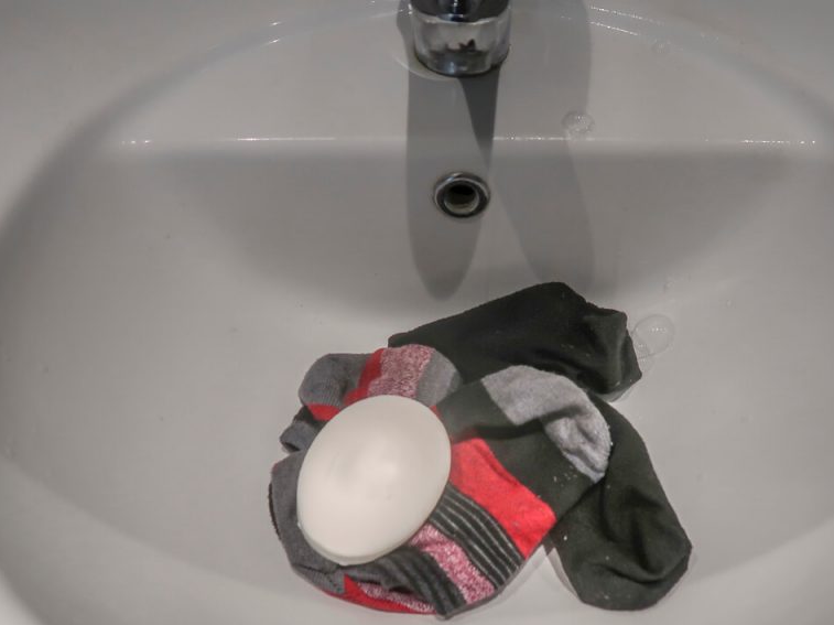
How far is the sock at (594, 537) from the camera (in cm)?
56.1
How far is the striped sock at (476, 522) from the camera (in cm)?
54.4
